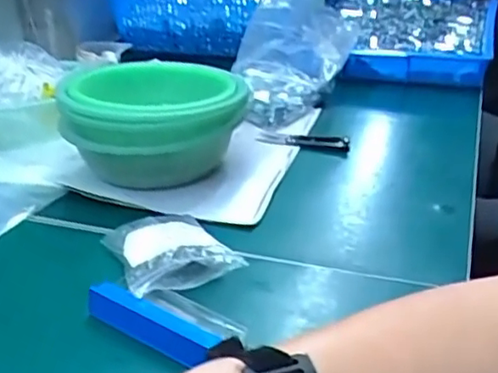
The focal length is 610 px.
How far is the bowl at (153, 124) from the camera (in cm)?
61.2
